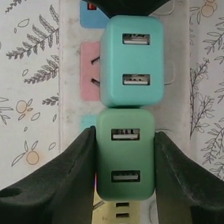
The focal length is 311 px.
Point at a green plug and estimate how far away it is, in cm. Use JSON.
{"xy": [125, 156], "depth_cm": 13.4}
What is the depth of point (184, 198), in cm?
7.0
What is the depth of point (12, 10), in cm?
20.0
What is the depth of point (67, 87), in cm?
17.6
